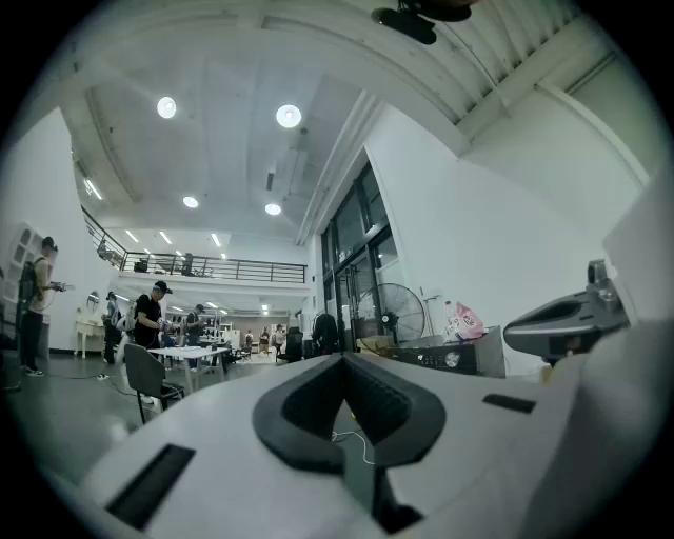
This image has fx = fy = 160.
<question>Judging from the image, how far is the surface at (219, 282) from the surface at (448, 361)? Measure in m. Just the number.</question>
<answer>5.7</answer>
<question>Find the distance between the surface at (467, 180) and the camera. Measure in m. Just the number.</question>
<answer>1.1</answer>
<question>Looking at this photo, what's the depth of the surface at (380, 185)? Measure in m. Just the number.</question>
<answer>2.3</answer>
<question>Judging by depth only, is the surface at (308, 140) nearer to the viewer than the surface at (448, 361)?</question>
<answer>No.</answer>
